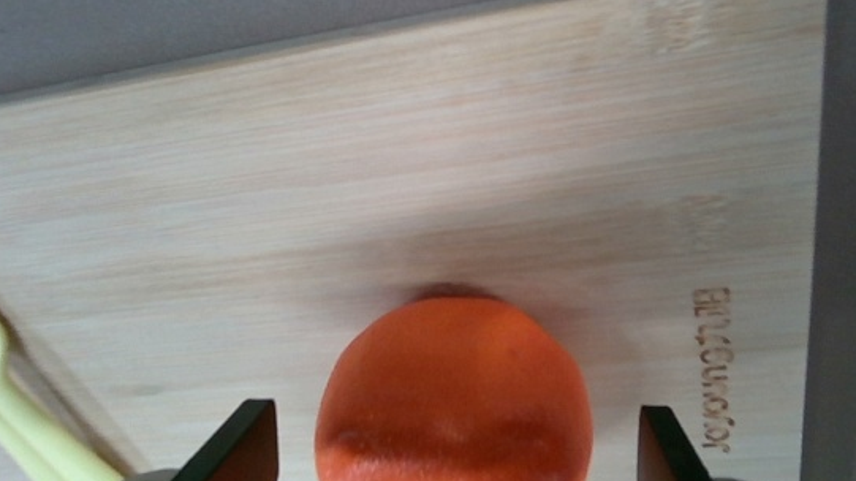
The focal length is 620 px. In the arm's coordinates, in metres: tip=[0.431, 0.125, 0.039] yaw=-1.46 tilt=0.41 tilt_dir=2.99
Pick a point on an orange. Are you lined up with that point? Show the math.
Orange: at (454, 431)
Going straight down, the gripper lands at: (458, 438)
Error right in the image ≈ 0.003 m
Error up in the image ≈ 0.023 m
Image right, in the arm's axes = (cos(yaw), sin(yaw)) = (cos(-1.46), sin(-1.46)) = (0.111, -0.994)
Image up, in the arm's axes = (-sin(yaw), cos(yaw)) = (0.994, 0.111)
Move = error right × image right + error up × image up = 0.003 × (0.111, -0.994) + 0.023 × (0.994, 0.111) = (0.023, 0.000) m
Target = tip + move = (0.431, 0.125) + (0.023, 0.000) = (0.454, 0.125) m
Distance to move = √(0.023² + 0.000²) = 0.023 m
Lined up (within 0.02 m)? 0.023 ≥ 0.02, so no
